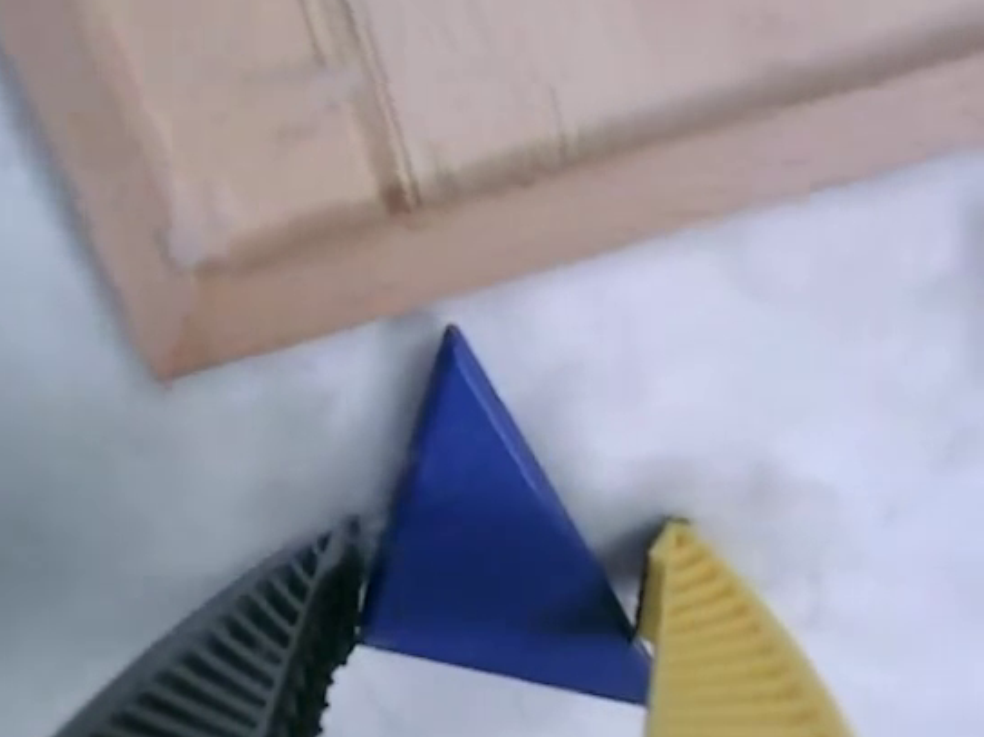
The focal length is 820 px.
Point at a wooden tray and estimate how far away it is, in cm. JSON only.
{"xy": [305, 153], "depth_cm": 9.9}
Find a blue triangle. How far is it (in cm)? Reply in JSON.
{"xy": [490, 583], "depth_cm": 11.6}
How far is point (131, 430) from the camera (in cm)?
11.3
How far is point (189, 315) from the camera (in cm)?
10.6
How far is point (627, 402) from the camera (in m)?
0.109
